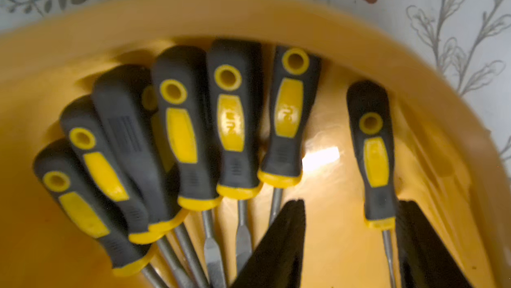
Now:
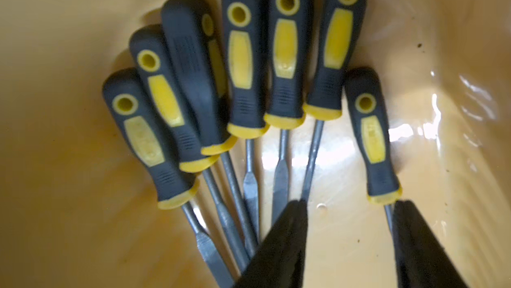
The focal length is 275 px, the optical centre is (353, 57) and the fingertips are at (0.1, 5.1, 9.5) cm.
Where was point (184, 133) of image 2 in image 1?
[130, 206]
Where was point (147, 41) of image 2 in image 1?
[79, 119]
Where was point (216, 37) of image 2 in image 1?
[154, 108]
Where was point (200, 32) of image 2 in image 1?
[140, 108]
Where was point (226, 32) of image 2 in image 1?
[162, 109]
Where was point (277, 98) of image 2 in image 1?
[229, 169]
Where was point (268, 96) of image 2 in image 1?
[220, 166]
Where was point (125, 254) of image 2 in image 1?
out of view
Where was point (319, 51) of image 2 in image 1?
[271, 120]
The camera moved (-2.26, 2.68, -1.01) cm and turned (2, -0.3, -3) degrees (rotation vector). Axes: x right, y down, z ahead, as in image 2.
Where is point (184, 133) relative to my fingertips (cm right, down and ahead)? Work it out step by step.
Match in image 1: (130, 206)
Lens distortion: small
With the camera's turn undone = (130, 206) rotated by (-2, 0.3, 3) degrees = (120, 206)
Shift in y = 206 − 133 = 73 px
Pixels from centre = 206 − 57 = 149 px
Depth = (focal length × move down − pixels from centre × move ahead) ÷ shift = (275 × 2.68 − 149 × (-1.01)) ÷ 73 = (737 − (-150.49)) ÷ 73 = 887.49 ÷ 73 = 12.2 cm
Right of the camera ≈ -7.5 cm
Down from the camera ≈ 3.1 cm
Offset = (right, down, depth) − fingertips = (-7.5, 3.1, 12.2) − (0.1, 5.1, 9.5) = (-7.6, -2.0, 2.7) cm
If I closed now, would that point be between the fingertips? no
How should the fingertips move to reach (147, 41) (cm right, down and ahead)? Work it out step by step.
Match in image 1: (79, 119)
Lens distortion: small
With the camera's turn undone = (79, 119) rotated by (-2, 0.3, 3) degrees = (77, 114)
Shift in y = 114 − 41 = 73 px
Pixels from centre = 114 − 57 = 57 px
Depth = (focal length × move down − pixels from centre × move ahead) ÷ shift = (275 × 2.68 − 57 × (-1.01)) ÷ 73 = (737 − (-57.57)) ÷ 73 = 794.57 ÷ 73 = 10.9 cm
Right of the camera = (x − centre x) × depth ÷ focal length = (147 − 353) × 10.9 ÷ 275 = -8.2 cm
Down from the camera = (y − centre y) × depth ÷ focal length = (41 − 57) × 10.9 ÷ 275 = -0.6 cm
Offset = (right, down, depth) − fingertips = (-8.2, -0.6, 10.9) − (0.1, 5.1, 9.5) = (-8.3, -5.7, 1.4) cm
If I closed now, would that point be between the fingertips? no
